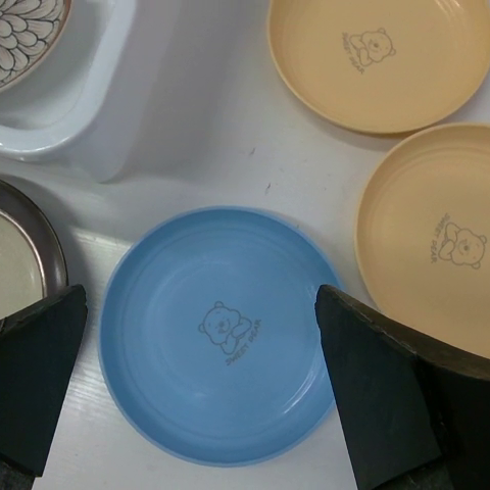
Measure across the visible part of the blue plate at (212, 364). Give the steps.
Real size: about 20.1 cm
Opposite edges: (211, 464), (224, 208)
Size in the image = sqrt((224 - 211)^2 + (464 - 208)^2) = 256 px
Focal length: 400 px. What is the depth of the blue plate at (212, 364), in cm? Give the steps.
Depth = focal length * real size / size in the image = 400 * 20.1 / 256 = 31.4 cm
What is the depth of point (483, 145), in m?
0.34
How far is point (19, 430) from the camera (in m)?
0.10
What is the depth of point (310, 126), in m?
0.36
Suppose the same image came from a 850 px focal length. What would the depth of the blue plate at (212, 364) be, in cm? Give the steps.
Depth = focal length * real size / size in the image = 850 * 20.1 / 256 = 66.7 cm
